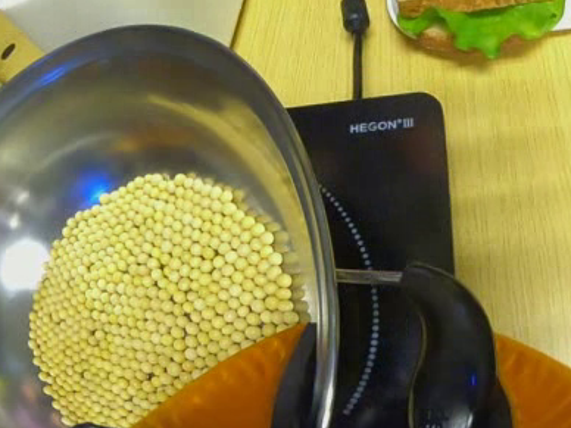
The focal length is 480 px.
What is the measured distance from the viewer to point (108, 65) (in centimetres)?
22.4

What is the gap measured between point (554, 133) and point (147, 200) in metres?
0.24

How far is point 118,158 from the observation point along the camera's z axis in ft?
0.85

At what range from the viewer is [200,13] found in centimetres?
33.6

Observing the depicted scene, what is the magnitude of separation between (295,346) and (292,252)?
7.6 cm

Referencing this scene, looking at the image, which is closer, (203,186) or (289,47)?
(203,186)

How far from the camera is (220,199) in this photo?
0.23m

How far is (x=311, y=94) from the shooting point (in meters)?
0.34

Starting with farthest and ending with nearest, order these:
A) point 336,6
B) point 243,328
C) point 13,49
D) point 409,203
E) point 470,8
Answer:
1. point 13,49
2. point 336,6
3. point 470,8
4. point 409,203
5. point 243,328

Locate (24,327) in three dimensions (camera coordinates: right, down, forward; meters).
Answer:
(-0.165, 0.087, 0.258)

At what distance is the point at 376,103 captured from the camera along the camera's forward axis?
0.25 meters

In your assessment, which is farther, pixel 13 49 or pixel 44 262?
pixel 13 49

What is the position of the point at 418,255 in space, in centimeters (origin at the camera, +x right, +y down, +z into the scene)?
(6.0, 2.3, 21.4)

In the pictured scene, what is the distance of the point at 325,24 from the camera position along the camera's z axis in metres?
0.36

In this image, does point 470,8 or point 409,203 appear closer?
point 409,203

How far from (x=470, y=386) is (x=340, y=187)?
0.15 metres

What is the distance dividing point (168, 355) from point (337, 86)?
233 mm

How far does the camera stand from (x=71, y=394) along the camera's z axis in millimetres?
228

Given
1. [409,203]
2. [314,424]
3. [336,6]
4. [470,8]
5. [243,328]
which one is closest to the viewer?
[314,424]

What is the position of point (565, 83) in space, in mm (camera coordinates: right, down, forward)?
(178, -91, 257)

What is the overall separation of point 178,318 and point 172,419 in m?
0.12

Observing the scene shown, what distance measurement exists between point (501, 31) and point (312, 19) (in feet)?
0.55

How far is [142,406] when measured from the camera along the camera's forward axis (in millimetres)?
203
